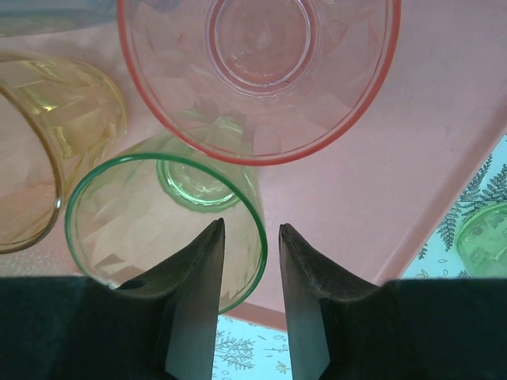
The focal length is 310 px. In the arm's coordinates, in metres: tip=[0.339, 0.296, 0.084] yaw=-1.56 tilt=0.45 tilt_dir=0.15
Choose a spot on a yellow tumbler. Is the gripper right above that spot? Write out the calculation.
Yellow tumbler: at (48, 134)
Going straight down, the gripper lands at: (259, 176)
Error right in the picture ≈ -0.070 m
Error up in the picture ≈ 0.051 m
Picture right, in the arm's axes = (cos(yaw), sin(yaw)) = (cos(-1.56), sin(-1.56)) = (0.011, -1.000)
Picture up, in the arm's axes = (-sin(yaw), cos(yaw)) = (1.000, 0.011)
Move = error right × picture right + error up × picture up = -0.070 × (0.011, -1.000) + 0.051 × (1.000, 0.011) = (0.050, 0.071) m
Target = tip + move = (0.339, 0.296) + (0.050, 0.071) = (0.389, 0.367) m
Distance to move = √(0.050² + 0.071²) = 0.087 m
Lined up (within 0.02 m)? 0.087 ≥ 0.02, so no
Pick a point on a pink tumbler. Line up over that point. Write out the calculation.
Pink tumbler: at (261, 72)
Going straight down, the gripper lands at: (259, 176)
Error right in the picture ≈ 0.001 m
Error up in the picture ≈ 0.066 m
Picture right, in the arm's axes = (cos(yaw), sin(yaw)) = (cos(-1.56), sin(-1.56)) = (0.011, -1.000)
Picture up, in the arm's axes = (-sin(yaw), cos(yaw)) = (1.000, 0.011)
Move = error right × picture right + error up × picture up = 0.001 × (0.011, -1.000) + 0.066 × (1.000, 0.011) = (0.066, 0.000) m
Target = tip + move = (0.339, 0.296) + (0.066, 0.000) = (0.405, 0.296) m
Distance to move = √(0.066² + 0.000²) = 0.066 m
Lined up before moving (within 0.02 m)? 0.066 ≥ 0.02, so no
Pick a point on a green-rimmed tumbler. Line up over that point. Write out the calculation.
Green-rimmed tumbler: at (159, 214)
Going straight down, the gripper lands at: (259, 176)
Error right in the picture ≈ -0.068 m
Error up in the picture ≈ -0.026 m
Picture right, in the arm's axes = (cos(yaw), sin(yaw)) = (cos(-1.56), sin(-1.56)) = (0.011, -1.000)
Picture up, in the arm's axes = (-sin(yaw), cos(yaw)) = (1.000, 0.011)
Move = error right × picture right + error up × picture up = -0.068 × (0.011, -1.000) + (-0.026) × (1.000, 0.011) = (-0.027, 0.068) m
Target = tip + move = (0.339, 0.296) + (-0.027, 0.068) = (0.312, 0.364) m
Distance to move = √((-0.027)² + 0.068²) = 0.073 m
Lined up before moving (within 0.02 m)? 0.073 ≥ 0.02, so no
